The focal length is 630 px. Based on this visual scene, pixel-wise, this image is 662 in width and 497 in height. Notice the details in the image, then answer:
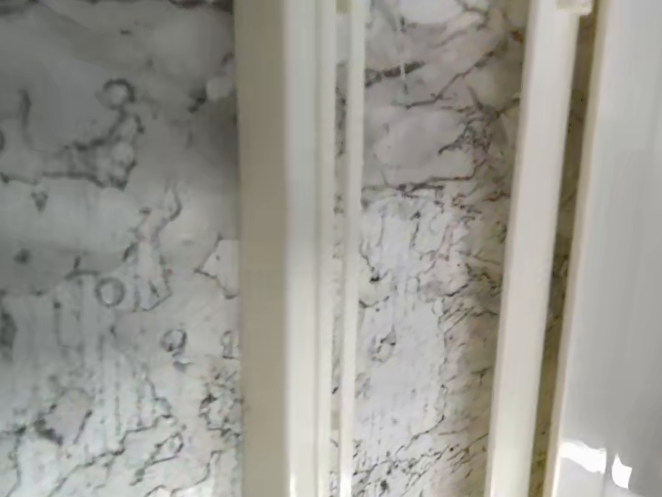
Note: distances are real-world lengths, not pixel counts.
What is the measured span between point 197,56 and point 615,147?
10.4 centimetres

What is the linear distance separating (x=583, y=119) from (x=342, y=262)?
7.8 cm

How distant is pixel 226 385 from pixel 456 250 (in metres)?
0.07

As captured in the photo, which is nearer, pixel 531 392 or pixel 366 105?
pixel 366 105

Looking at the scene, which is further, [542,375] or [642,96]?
[542,375]

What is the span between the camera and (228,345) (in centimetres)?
14.7

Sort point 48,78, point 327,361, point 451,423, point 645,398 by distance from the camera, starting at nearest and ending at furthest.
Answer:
point 48,78
point 327,361
point 645,398
point 451,423

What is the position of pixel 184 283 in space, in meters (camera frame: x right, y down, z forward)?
(-0.028, 0.008, 0.139)

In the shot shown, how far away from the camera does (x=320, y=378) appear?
0.14 meters

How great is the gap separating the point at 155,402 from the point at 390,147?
0.08 m

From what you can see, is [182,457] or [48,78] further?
[182,457]

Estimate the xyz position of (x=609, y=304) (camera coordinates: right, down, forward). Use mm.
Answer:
(81, 15, 168)

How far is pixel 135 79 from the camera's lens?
12.9 cm

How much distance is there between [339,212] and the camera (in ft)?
0.51

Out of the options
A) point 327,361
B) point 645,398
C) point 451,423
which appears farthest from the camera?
point 451,423

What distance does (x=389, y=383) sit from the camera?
6.89 inches

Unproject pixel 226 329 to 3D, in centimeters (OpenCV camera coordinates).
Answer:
(-2.1, 1.7, 14.6)

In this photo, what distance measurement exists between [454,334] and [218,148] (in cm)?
8.6

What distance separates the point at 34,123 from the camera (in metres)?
0.12

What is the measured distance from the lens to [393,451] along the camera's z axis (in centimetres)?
18.1

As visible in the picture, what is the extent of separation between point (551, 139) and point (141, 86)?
0.10 meters

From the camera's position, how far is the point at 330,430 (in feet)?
0.49

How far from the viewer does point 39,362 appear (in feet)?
0.42
